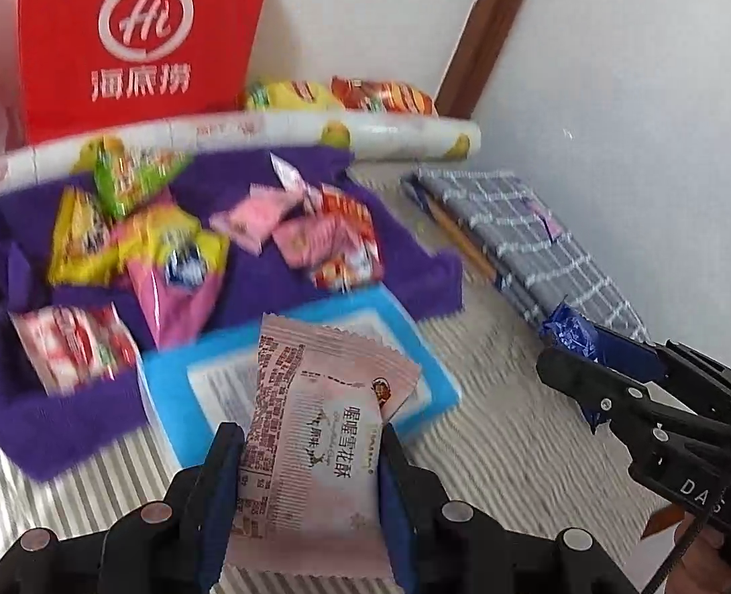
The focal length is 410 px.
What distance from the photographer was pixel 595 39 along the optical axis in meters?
0.510

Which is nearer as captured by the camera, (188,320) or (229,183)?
(188,320)

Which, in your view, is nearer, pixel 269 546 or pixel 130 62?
pixel 269 546

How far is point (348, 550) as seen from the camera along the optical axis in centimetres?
9.3

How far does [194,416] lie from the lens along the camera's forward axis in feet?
0.534

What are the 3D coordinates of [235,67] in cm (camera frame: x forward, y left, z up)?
(35.7, 12.2, 23.6)

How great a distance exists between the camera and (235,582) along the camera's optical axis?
0.543ft

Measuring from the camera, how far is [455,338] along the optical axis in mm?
349

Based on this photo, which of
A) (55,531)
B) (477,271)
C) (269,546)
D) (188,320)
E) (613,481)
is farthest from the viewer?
(477,271)

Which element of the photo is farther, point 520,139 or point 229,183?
point 520,139

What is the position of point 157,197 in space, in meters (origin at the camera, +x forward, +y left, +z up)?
(0.256, 0.142, 0.073)

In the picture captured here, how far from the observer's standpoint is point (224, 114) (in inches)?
14.05

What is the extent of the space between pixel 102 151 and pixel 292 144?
0.649ft

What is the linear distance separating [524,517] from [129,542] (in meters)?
0.279

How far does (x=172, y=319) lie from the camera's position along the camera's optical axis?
21.6 cm

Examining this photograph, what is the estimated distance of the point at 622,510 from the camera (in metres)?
0.290

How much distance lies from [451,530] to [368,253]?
0.801ft

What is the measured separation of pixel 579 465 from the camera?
1.003ft

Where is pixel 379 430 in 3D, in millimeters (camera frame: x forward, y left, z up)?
(105, -4, -35)

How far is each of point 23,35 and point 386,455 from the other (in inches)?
15.26

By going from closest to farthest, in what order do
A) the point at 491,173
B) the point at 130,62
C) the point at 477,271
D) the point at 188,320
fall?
1. the point at 188,320
2. the point at 130,62
3. the point at 477,271
4. the point at 491,173

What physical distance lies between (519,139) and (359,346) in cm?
71.1

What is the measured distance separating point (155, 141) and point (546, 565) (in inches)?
14.90
